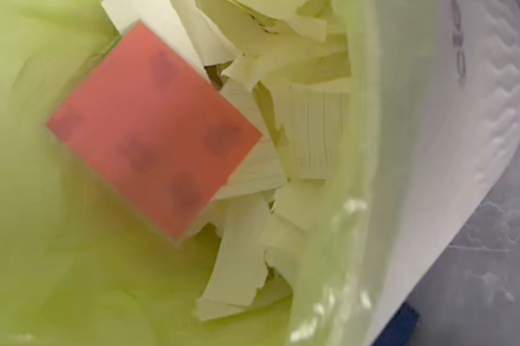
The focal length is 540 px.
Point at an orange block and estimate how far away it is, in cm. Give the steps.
Pixel: (148, 130)
Opposite edges: (91, 72), (220, 189)
Size in the image = sqrt((220 - 91)^2 + (189 - 72)^2) = 174 px
Real size ≈ 9.3 cm
Distance from the camera = focal length * real size / size in the image = 540 * 9.3 / 174 = 28.9 cm
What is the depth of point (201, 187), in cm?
30.5
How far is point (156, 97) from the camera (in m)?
0.304
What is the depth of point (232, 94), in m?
0.316
